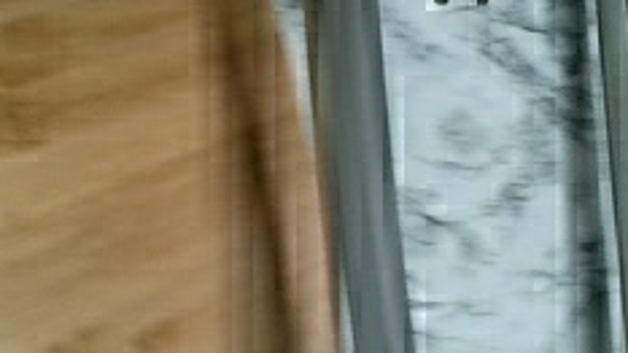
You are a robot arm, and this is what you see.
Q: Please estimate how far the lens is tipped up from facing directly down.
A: ~33 degrees
